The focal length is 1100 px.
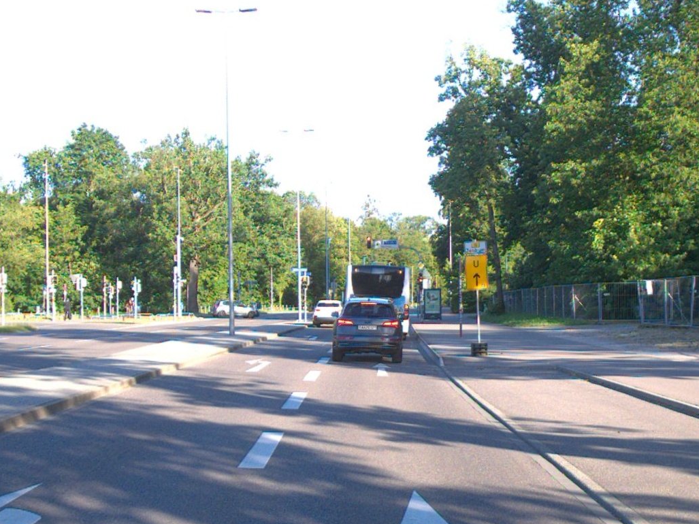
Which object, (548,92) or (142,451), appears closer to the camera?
(142,451)

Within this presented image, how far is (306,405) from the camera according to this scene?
1720 centimetres

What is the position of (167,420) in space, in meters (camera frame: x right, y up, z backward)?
(-2.42, -2.00, -14.59)

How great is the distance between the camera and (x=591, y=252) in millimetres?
58550

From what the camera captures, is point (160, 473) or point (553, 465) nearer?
point (160, 473)

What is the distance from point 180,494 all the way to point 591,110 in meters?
54.5

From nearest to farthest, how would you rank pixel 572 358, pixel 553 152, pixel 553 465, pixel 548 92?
pixel 553 465 < pixel 572 358 < pixel 548 92 < pixel 553 152

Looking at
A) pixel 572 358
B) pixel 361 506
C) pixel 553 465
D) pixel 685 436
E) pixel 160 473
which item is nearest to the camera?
pixel 361 506

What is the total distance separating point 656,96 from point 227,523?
172ft

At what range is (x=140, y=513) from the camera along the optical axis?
812 centimetres

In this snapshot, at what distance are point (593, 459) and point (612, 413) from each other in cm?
433

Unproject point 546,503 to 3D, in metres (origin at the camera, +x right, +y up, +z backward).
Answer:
(1.59, -1.85, -8.73)

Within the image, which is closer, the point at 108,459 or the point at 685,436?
the point at 108,459

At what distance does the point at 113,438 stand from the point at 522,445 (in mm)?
4656

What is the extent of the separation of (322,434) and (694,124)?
1803 inches

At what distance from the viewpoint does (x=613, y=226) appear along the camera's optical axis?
191 ft

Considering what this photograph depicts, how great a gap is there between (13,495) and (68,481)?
26.6 inches

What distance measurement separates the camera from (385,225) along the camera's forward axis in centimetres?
7904

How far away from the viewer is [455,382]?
23238mm

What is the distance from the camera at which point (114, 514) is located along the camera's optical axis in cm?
809

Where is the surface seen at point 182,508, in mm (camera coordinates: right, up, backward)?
(-1276, -1793, -8377)

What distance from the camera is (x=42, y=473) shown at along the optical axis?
984 centimetres

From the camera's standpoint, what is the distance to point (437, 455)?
11.5 metres
